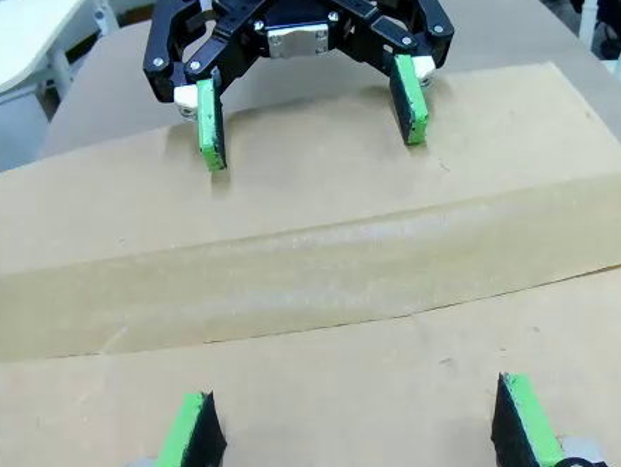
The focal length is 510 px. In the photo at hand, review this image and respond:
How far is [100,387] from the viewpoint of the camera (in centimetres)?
16.8

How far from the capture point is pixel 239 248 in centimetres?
20.3

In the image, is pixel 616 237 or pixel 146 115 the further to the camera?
pixel 146 115

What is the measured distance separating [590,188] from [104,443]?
21.1 centimetres

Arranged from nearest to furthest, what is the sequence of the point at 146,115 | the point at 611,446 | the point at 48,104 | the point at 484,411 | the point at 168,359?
the point at 611,446 < the point at 484,411 < the point at 168,359 < the point at 146,115 < the point at 48,104

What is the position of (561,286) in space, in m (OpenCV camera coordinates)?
(0.090, 0.019, 0.168)

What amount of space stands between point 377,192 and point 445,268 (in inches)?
1.88

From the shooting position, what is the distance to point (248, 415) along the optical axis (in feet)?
0.51

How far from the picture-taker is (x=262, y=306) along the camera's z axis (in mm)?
183

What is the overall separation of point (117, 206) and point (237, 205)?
6.2 cm

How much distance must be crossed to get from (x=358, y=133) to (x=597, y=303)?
133 millimetres

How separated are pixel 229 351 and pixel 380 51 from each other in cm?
15.9

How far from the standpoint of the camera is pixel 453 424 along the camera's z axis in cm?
14.2

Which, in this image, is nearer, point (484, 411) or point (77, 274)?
point (484, 411)

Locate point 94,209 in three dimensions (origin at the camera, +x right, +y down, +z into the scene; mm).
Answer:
(-105, -12, 233)

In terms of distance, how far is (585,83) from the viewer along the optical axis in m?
0.43

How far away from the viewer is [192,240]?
209 mm

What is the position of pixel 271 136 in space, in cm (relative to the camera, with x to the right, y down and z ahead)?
(-1.9, -4.8, 24.9)

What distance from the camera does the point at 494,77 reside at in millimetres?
257

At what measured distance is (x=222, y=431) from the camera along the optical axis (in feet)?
0.50

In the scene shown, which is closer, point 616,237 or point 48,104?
point 616,237

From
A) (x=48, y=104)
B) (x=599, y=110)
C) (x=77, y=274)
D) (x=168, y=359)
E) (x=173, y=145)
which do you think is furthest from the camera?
(x=48, y=104)

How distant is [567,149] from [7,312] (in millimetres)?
263
